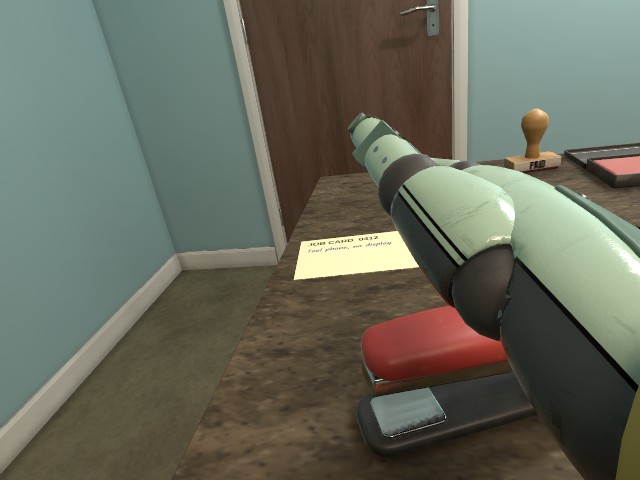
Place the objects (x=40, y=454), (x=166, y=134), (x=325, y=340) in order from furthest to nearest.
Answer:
(x=166, y=134)
(x=40, y=454)
(x=325, y=340)

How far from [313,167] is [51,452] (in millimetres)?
1364

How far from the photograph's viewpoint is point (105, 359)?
5.114 ft

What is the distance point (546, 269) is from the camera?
0.07 metres

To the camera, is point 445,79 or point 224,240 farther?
point 224,240

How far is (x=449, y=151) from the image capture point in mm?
1704

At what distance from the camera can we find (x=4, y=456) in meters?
1.17

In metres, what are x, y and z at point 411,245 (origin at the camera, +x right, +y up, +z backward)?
(0.021, -0.001, -0.093)

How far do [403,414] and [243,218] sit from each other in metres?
1.83

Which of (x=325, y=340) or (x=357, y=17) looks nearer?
(x=325, y=340)

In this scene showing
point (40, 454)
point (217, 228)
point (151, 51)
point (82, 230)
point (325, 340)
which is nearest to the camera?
point (325, 340)

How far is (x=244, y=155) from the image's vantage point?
6.049ft

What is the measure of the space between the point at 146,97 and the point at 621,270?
2015 mm

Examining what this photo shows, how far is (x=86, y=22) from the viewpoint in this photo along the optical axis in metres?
1.61

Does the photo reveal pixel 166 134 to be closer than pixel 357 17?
No

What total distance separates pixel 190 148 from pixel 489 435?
1.87 meters

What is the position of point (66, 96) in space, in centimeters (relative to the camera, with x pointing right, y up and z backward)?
(-92.5, 52.4, -148.9)

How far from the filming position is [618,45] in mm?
1454

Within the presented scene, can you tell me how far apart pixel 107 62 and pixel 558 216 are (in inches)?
80.03

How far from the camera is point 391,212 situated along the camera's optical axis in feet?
0.34

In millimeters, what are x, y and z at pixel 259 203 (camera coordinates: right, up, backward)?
(-287, 173, -1938)

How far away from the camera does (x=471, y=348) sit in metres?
0.18

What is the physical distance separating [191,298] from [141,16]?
3.946 feet
